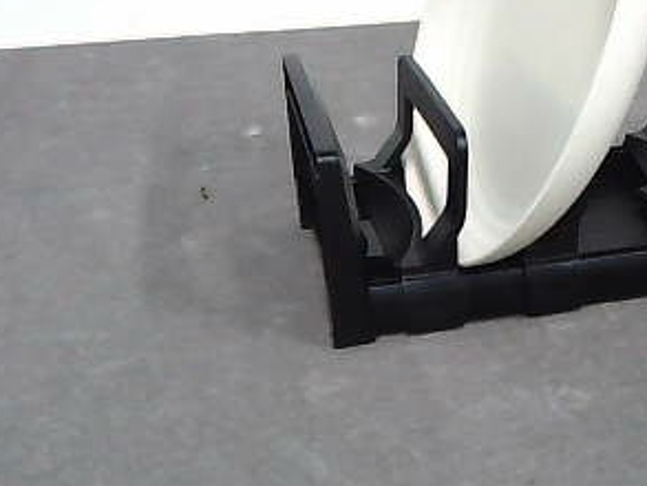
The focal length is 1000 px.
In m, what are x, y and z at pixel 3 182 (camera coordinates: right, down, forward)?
(-0.161, -0.030, 0.546)

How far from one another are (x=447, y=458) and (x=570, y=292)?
105 millimetres

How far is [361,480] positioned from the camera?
318mm

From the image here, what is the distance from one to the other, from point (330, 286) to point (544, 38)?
0.140 m

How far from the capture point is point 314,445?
33.6 centimetres

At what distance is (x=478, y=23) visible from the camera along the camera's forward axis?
46.3 centimetres

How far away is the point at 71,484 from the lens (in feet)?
1.083

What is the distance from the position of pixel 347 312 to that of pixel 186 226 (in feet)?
0.433

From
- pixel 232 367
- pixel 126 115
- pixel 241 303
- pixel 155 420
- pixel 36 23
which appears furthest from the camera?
pixel 36 23

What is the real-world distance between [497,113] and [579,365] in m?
0.132

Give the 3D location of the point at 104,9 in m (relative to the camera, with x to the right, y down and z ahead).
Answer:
(-0.151, -0.162, 0.755)

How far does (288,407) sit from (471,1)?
0.217m

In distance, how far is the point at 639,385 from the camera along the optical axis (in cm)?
34.9

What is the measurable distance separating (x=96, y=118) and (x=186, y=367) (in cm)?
27.7

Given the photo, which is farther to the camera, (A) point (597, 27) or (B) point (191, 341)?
(B) point (191, 341)

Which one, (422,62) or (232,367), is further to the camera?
(422,62)

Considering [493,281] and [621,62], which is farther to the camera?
[493,281]

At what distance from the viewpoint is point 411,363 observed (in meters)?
0.374

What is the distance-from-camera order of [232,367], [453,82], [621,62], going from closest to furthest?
[621,62] < [232,367] < [453,82]

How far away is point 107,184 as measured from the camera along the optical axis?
53.5cm

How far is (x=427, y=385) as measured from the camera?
14.19 inches

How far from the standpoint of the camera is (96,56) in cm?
72.7

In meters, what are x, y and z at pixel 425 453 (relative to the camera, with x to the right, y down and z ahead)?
(0.033, 0.070, 0.326)
